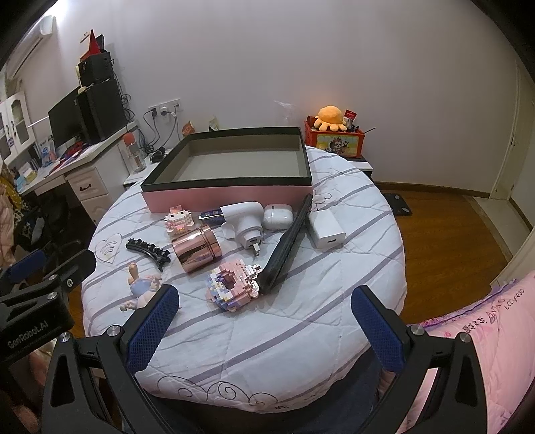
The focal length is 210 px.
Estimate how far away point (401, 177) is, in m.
1.427
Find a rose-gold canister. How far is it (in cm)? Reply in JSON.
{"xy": [196, 249], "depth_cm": 23.1}
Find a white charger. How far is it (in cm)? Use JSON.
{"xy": [326, 232], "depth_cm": 25.3}
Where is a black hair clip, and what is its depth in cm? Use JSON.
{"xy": [160, 256], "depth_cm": 25.4}
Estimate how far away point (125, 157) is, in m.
1.015
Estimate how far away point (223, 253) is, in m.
0.265
